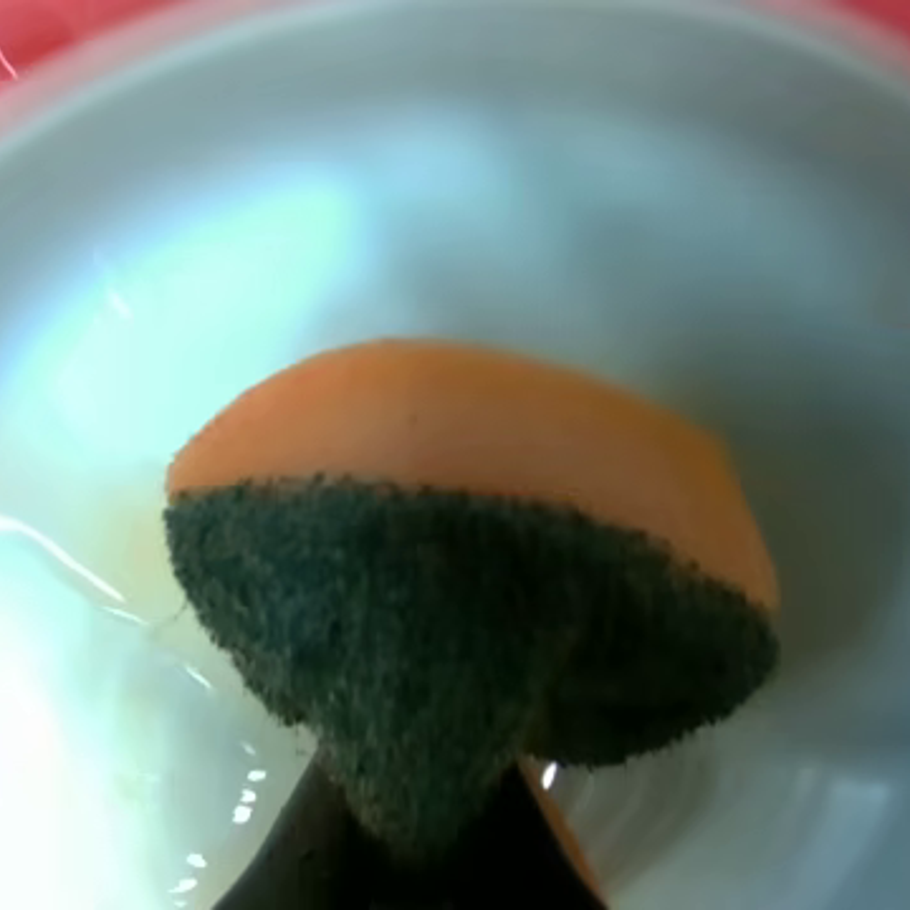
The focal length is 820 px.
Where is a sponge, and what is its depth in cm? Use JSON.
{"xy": [471, 559], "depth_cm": 6.8}
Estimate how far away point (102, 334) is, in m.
0.09
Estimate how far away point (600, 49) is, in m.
0.09
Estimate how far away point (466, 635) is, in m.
0.07
